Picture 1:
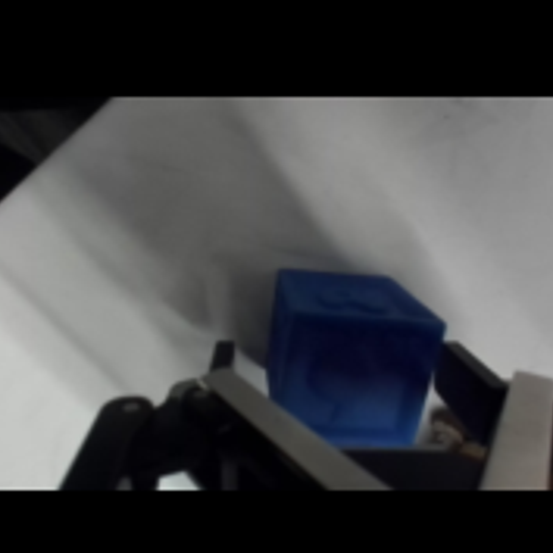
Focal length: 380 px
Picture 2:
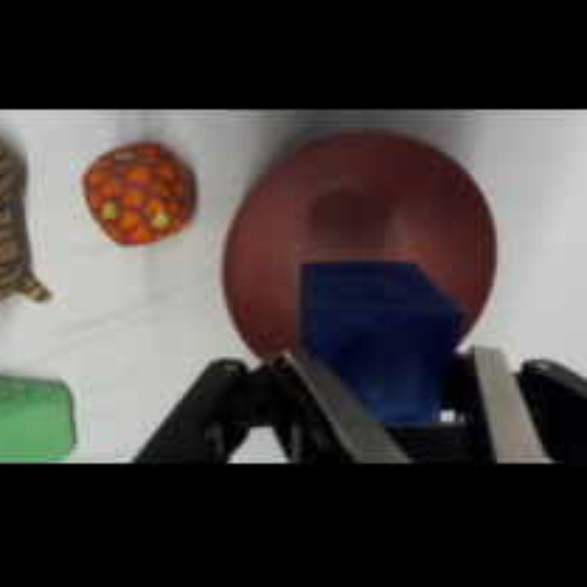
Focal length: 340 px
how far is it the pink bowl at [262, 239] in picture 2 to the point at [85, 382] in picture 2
21.4 centimeters.
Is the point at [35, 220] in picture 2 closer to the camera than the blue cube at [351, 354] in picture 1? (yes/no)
No.
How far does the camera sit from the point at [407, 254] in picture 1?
18.0 centimeters.
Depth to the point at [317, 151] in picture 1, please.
16.5 centimeters.
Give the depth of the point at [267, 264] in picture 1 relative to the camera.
17.6 centimeters.
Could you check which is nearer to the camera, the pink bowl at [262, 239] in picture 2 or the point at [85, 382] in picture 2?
The pink bowl at [262, 239] in picture 2.
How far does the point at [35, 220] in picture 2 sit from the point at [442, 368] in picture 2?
29.7 centimeters.
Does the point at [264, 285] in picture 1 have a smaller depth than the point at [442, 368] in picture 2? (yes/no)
No.
